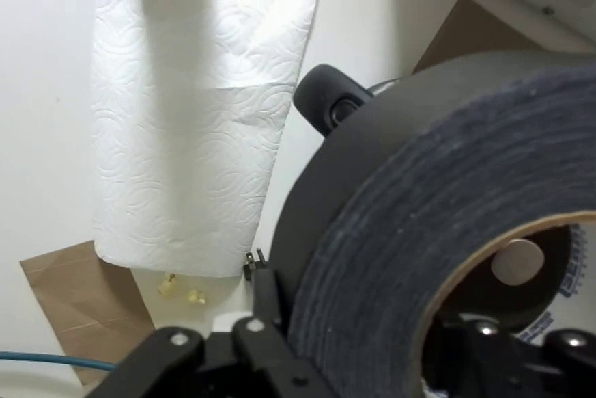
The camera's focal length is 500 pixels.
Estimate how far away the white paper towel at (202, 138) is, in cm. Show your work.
Real size ≈ 17.1 cm
Opposite edges: (93, 138), (279, 138)
Size in the image = 279 - 93 = 186 px
Depth = focal length × real size / size in the image = 500 × 17.1 / 186 = 46.0 cm
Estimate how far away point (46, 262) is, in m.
0.514
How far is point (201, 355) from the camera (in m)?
0.118
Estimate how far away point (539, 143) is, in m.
0.111
